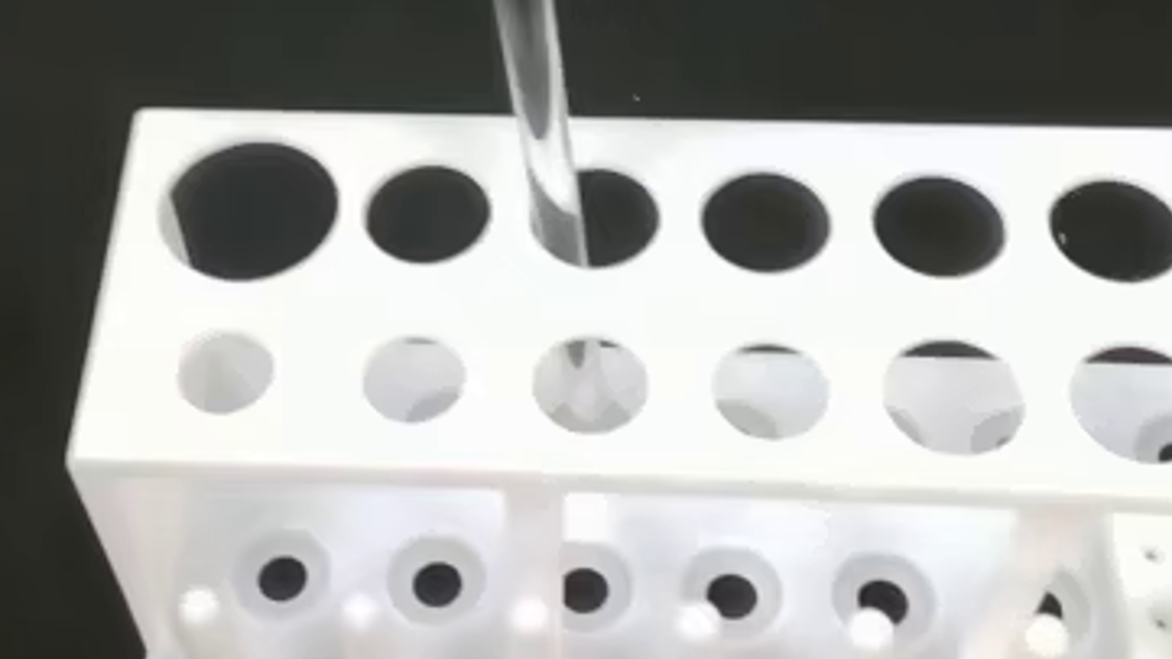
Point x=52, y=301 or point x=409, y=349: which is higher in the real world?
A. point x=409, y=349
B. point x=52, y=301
A

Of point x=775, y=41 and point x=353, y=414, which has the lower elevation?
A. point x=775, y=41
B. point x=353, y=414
A

